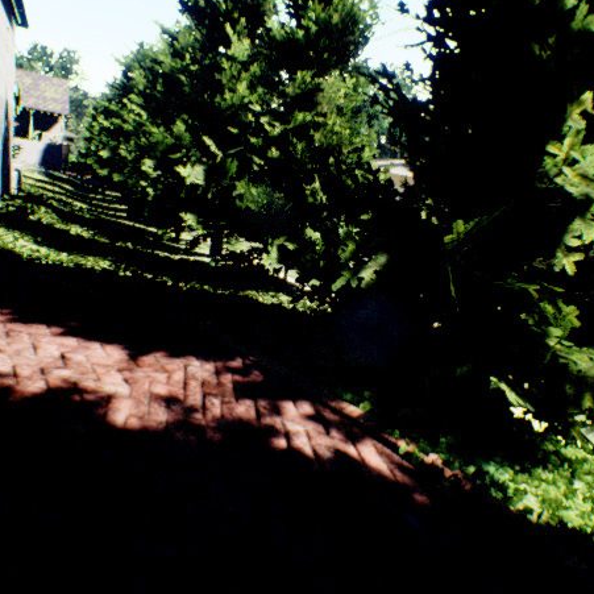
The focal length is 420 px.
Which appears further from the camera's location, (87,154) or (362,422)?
(87,154)

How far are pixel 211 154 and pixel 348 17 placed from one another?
7343 millimetres

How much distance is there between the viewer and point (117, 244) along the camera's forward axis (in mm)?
12805

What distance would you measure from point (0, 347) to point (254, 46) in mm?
12752

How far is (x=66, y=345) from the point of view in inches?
177

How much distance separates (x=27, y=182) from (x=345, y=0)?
31643mm

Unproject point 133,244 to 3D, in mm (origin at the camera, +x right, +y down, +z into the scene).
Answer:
(-5409, -1812, 14094)

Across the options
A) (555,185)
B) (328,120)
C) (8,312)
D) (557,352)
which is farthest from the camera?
(328,120)

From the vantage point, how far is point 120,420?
346 centimetres

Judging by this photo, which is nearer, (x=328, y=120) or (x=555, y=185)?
(x=555, y=185)

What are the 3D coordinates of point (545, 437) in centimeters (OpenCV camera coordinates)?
(269, 150, 461)

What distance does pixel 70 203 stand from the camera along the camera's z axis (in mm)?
26586

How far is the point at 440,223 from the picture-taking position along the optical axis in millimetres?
4454

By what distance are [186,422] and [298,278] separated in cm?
240

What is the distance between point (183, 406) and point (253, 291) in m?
5.33

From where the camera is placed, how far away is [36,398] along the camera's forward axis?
3543 mm

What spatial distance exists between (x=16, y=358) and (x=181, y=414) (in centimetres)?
174

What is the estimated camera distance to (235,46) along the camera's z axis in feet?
41.4

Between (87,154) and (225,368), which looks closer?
(225,368)

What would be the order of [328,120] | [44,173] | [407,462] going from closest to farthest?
[407,462]
[328,120]
[44,173]

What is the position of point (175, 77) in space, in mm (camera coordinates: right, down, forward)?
(-5103, -9306, 17181)

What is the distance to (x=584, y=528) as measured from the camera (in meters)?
3.28

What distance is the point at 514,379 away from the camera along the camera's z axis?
13.0 feet
